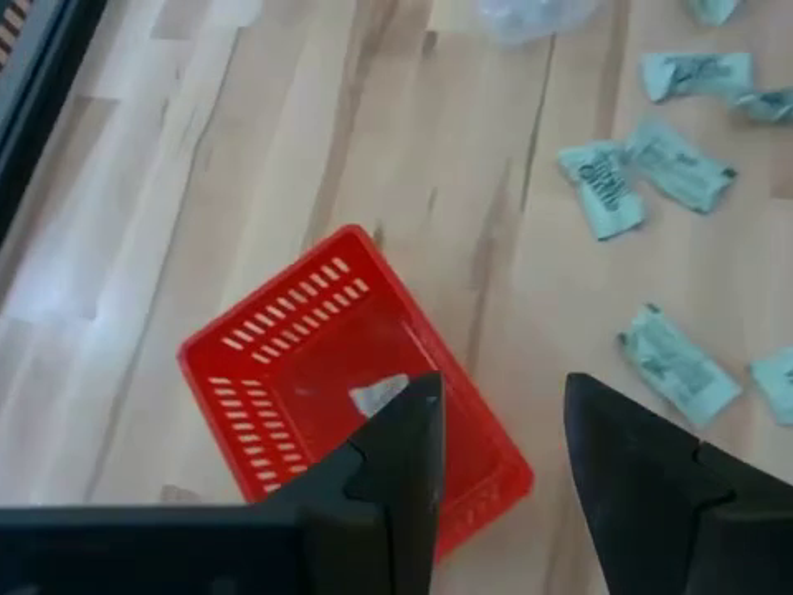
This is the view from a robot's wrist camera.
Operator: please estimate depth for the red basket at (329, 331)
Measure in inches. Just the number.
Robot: 12.2
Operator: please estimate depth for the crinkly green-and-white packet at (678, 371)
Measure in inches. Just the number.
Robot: 10.7
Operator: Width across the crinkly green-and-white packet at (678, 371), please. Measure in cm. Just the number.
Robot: 3.0
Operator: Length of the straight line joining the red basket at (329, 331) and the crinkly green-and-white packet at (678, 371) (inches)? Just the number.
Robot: 7.5
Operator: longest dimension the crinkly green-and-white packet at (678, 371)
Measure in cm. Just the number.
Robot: 6.0
